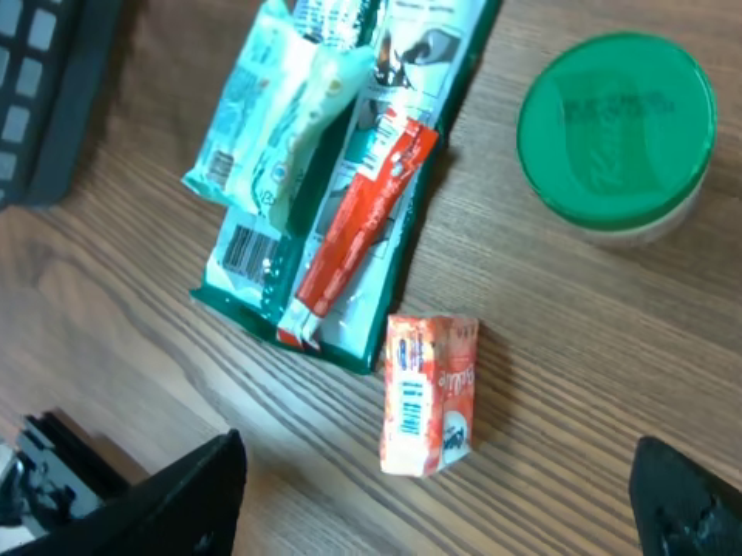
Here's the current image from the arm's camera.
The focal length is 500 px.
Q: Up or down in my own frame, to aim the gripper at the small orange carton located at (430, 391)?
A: down
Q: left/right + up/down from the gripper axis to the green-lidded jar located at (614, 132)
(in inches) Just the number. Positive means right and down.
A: (+2.3, -1.8)
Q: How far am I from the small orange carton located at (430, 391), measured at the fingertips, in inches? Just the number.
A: 5.2
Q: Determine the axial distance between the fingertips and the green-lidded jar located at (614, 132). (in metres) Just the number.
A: 0.102
